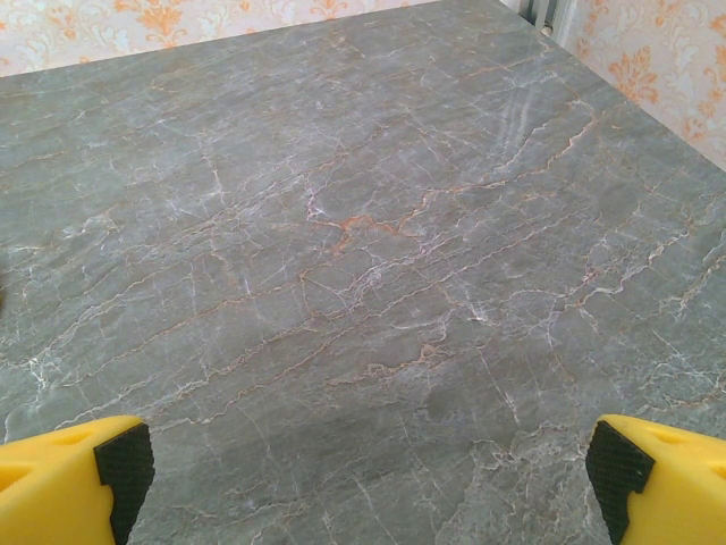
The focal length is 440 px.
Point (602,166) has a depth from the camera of 250 mm.
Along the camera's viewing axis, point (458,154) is 263 mm out.
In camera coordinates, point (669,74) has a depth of 323 mm.
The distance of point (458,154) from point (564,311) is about 117 mm.
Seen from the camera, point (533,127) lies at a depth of 278 mm.
